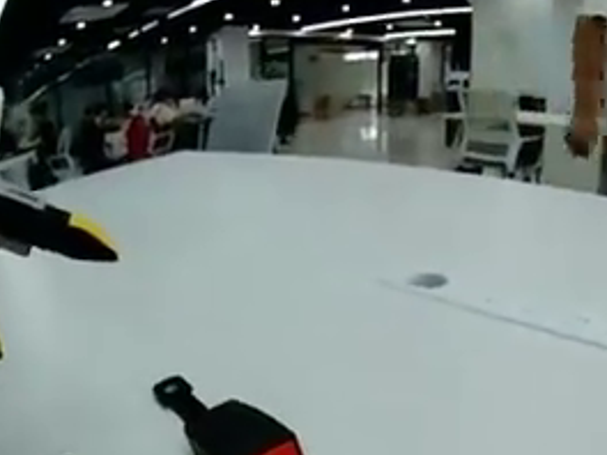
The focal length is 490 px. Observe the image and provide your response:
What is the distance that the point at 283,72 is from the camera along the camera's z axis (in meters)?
6.46

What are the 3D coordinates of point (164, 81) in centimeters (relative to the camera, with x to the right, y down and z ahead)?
(-203.8, -206.0, 648.7)

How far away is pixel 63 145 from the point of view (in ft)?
17.84

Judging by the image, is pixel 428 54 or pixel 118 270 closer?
pixel 118 270

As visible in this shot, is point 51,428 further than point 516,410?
Yes

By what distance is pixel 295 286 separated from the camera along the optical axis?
0.56 meters

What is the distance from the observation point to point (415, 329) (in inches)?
17.03

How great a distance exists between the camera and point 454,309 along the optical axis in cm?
46.5

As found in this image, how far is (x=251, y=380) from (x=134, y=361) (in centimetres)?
12.7

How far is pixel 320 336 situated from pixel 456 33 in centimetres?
611.1

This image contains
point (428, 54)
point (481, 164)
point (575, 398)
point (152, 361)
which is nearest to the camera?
point (575, 398)

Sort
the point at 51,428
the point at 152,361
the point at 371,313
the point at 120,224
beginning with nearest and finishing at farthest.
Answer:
1. the point at 51,428
2. the point at 152,361
3. the point at 371,313
4. the point at 120,224

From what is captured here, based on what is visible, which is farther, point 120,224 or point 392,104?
point 392,104

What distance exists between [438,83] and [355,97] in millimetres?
1091

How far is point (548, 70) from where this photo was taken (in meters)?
4.55

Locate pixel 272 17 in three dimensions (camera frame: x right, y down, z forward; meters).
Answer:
(-0.599, -3.020, 6.587)

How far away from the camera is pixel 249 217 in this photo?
34.62 inches

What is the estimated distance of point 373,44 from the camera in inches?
244.66

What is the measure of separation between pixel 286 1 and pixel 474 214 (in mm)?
6573

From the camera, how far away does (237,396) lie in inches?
14.18

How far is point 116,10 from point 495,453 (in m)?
7.05

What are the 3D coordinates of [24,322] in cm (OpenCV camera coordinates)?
(-36.9, 10.0, 54.4)

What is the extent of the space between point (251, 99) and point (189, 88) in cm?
510.5
